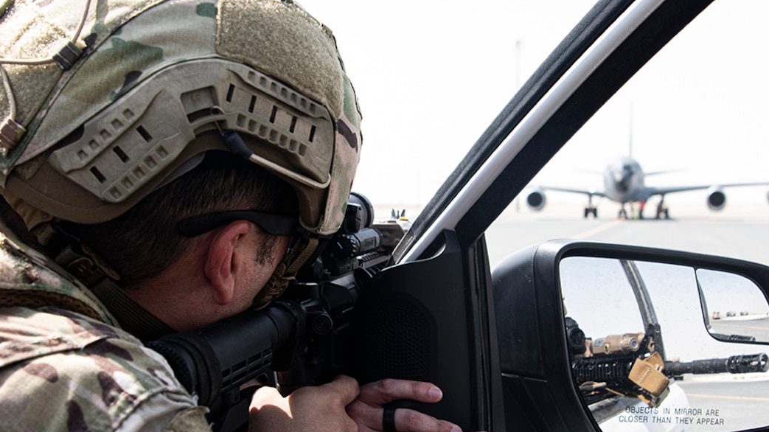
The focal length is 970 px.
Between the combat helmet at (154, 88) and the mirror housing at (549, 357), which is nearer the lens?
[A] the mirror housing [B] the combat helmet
B

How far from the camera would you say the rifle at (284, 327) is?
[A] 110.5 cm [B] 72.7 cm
B

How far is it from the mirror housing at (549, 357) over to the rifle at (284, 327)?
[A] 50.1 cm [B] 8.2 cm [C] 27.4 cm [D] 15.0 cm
C

